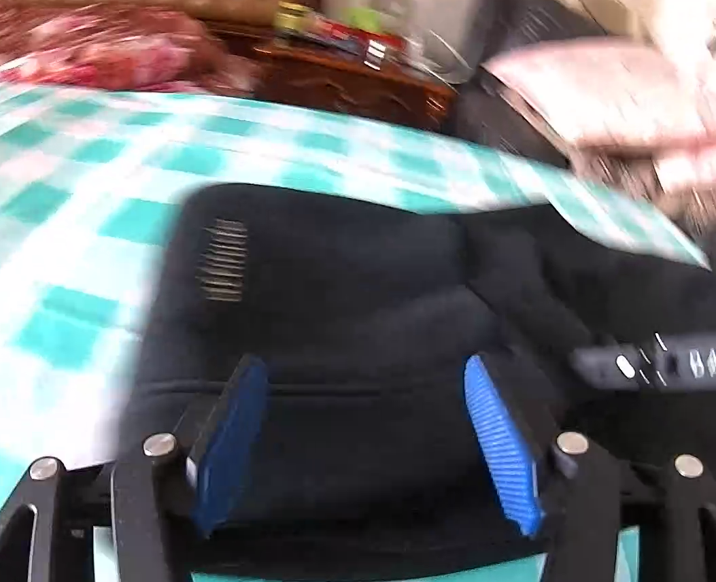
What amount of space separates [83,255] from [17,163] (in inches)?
7.76

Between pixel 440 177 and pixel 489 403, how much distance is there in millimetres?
420

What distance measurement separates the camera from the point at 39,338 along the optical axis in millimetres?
185

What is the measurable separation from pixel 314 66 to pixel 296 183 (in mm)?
842

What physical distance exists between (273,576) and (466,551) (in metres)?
0.078

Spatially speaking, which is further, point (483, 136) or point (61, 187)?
point (483, 136)

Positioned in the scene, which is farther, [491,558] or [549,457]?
[491,558]

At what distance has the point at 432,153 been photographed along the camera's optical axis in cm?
54.3

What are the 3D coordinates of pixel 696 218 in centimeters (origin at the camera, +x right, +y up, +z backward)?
(91.1, 17.5, -85.2)

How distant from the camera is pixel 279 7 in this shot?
1221 millimetres

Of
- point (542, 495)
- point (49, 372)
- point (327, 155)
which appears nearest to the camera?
point (542, 495)

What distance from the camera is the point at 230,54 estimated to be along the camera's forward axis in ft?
4.135

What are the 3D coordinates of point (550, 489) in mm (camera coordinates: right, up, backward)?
(35, -38, -66)

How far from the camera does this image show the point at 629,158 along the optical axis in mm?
847

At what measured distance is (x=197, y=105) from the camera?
50.8cm

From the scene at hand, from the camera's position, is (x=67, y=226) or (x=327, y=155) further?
(x=327, y=155)

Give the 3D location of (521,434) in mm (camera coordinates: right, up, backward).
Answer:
(34, -30, -79)

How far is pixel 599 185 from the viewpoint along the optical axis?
666 millimetres

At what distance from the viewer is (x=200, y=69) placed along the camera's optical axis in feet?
3.368

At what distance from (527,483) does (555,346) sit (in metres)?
0.174

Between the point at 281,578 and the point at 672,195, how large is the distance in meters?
1.129

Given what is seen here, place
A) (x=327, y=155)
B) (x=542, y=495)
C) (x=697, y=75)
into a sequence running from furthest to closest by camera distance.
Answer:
1. (x=697, y=75)
2. (x=327, y=155)
3. (x=542, y=495)

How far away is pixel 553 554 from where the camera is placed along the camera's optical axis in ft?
0.163
